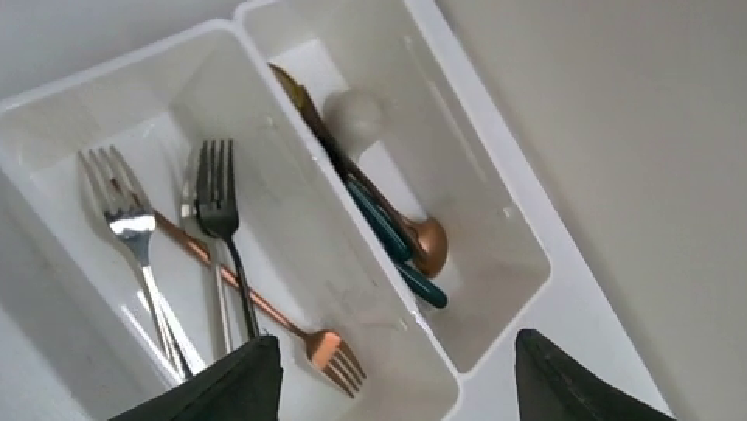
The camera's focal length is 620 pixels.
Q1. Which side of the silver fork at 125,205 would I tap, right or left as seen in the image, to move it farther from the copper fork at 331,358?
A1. right

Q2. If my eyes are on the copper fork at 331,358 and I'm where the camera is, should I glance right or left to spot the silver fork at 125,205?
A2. left

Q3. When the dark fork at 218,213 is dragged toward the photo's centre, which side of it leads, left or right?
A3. right

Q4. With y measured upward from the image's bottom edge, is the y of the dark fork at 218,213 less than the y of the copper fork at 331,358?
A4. no

